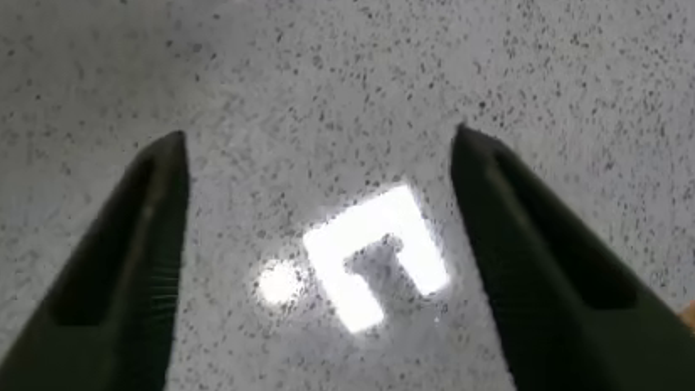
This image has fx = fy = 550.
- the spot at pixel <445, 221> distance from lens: 32.2 centimeters
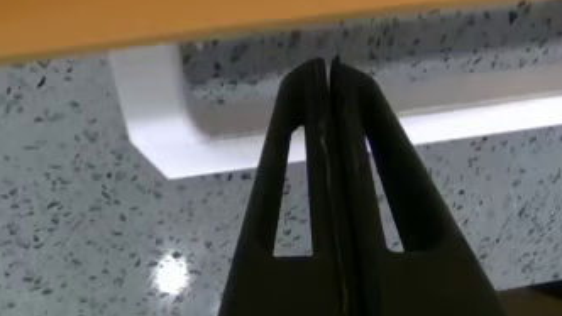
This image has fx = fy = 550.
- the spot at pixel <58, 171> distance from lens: 17.1 centimeters
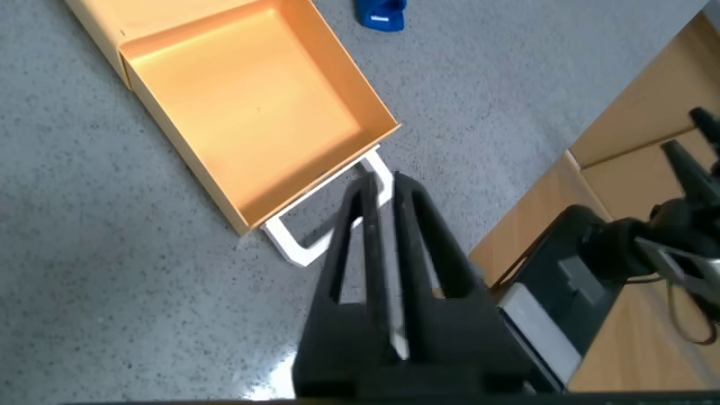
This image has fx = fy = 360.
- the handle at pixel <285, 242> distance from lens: 33.7 centimeters
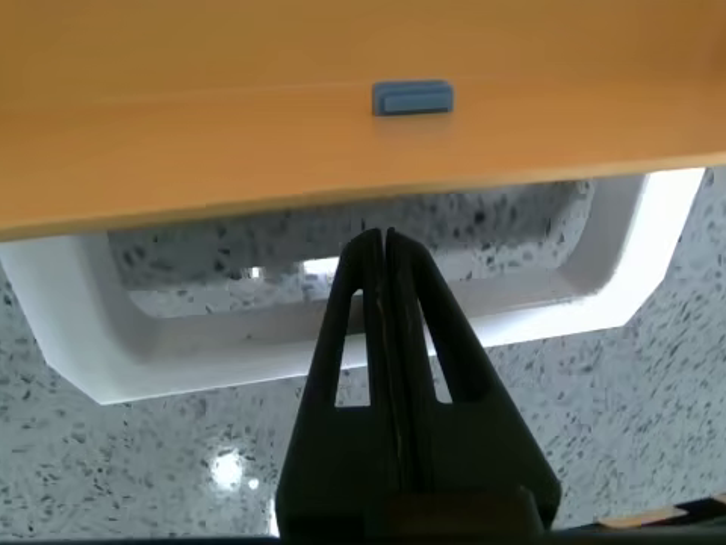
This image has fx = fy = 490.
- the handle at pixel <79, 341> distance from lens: 10.7 centimeters
